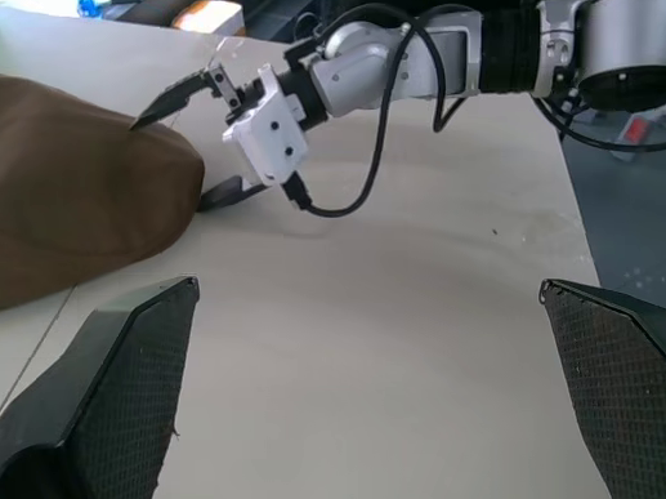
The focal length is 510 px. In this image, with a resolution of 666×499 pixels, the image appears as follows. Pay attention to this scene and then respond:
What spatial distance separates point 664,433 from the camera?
0.068m

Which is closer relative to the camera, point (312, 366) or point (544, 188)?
point (312, 366)

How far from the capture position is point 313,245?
0.397 meters

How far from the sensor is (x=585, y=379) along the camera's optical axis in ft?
0.286

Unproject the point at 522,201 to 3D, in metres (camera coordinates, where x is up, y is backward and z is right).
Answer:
(0.043, -0.459, 0.170)

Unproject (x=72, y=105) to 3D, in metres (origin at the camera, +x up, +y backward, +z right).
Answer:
(0.110, -0.380, -0.198)

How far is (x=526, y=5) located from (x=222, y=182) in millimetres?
270

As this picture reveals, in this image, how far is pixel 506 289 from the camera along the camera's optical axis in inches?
15.15

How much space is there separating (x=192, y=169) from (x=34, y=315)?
0.158m

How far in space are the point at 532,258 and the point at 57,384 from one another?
1.310ft

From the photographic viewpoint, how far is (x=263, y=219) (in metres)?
0.413

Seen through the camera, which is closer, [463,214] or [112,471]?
[112,471]

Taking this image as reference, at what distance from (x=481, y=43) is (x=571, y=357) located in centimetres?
31.4

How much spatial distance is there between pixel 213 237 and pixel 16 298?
14.2 cm

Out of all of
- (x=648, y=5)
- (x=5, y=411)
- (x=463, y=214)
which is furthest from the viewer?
(x=463, y=214)

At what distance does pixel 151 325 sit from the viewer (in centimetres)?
7.8

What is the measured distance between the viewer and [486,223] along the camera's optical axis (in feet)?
1.418

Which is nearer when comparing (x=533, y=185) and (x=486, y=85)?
(x=486, y=85)

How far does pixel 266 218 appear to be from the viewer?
41.4cm

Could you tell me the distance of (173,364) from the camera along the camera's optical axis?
86mm

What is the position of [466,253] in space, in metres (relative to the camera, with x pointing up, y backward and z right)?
(-0.003, -0.406, 0.106)

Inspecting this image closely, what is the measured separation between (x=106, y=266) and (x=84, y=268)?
15mm

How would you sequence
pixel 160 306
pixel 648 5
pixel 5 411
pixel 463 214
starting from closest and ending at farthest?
pixel 5 411
pixel 160 306
pixel 648 5
pixel 463 214
